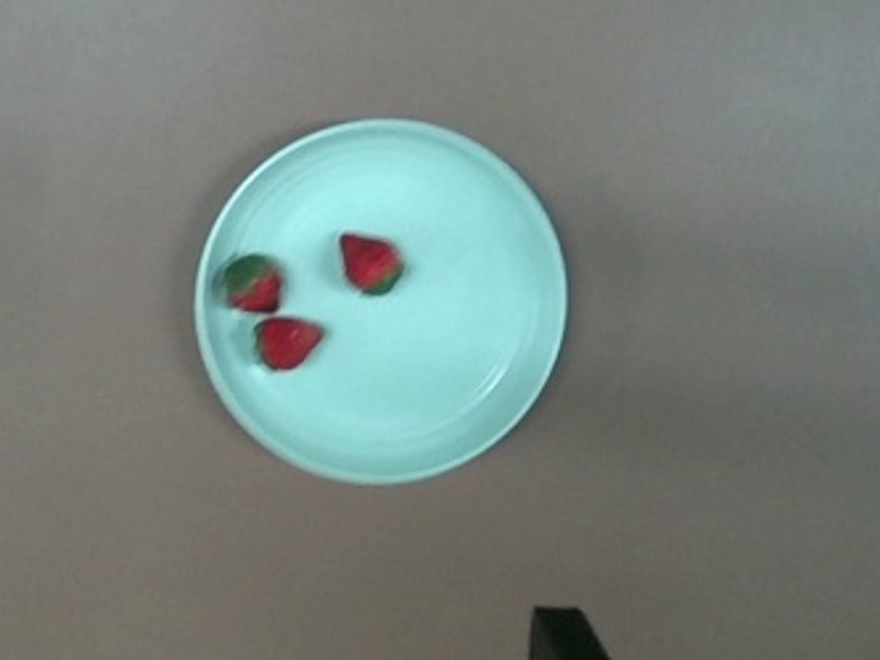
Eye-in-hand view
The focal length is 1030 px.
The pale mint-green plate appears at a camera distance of five hundred seventy-four millimetres.
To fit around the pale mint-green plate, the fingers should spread one hundred ninety-nine millimetres.
